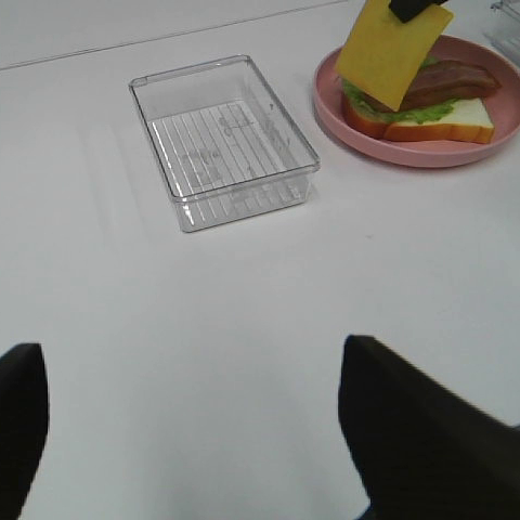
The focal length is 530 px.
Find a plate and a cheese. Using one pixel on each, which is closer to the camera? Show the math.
Plate: pixel (508, 107), depth ≈ 54.0 cm
Cheese: pixel (385, 49), depth ≈ 48.6 cm
Depths: 48.6 < 54.0
Answer: cheese
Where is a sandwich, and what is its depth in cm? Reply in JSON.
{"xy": [443, 107], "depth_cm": 52.8}
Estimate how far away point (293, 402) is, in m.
0.370
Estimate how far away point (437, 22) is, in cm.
44.5
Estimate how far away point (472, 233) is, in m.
0.458
